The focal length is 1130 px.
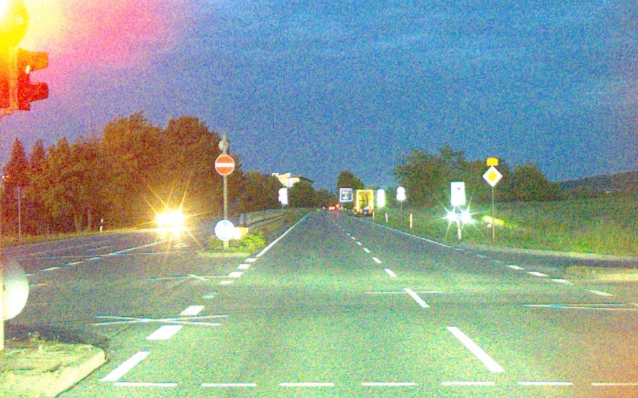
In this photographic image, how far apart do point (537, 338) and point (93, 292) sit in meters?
10.0

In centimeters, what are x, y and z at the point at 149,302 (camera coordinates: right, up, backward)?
(-273, -160, -1827)

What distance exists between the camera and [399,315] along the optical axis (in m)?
16.1

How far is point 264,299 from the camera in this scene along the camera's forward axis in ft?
61.9

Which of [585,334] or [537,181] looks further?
[537,181]

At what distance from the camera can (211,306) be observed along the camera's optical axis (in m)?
17.8

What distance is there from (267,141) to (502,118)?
1420 cm

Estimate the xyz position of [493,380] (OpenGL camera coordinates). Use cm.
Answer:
(155, -154, -1006)

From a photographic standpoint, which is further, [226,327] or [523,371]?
[226,327]

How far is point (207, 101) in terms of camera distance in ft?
115

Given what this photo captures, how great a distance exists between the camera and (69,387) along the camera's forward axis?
9.37m

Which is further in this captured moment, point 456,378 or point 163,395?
point 456,378

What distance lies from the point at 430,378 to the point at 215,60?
25.6 metres

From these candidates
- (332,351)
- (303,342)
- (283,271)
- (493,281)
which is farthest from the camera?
(283,271)

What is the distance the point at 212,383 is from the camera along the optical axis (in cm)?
986

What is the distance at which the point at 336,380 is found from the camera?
10102 mm

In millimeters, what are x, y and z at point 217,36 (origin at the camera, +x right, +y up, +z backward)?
(-3116, 4767, -34746)

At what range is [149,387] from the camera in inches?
379

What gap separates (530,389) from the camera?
31.6ft

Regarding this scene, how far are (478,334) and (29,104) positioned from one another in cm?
616

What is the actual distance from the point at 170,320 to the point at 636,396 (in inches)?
307

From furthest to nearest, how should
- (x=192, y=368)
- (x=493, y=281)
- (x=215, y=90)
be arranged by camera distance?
(x=215, y=90) → (x=493, y=281) → (x=192, y=368)

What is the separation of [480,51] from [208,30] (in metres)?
14.6
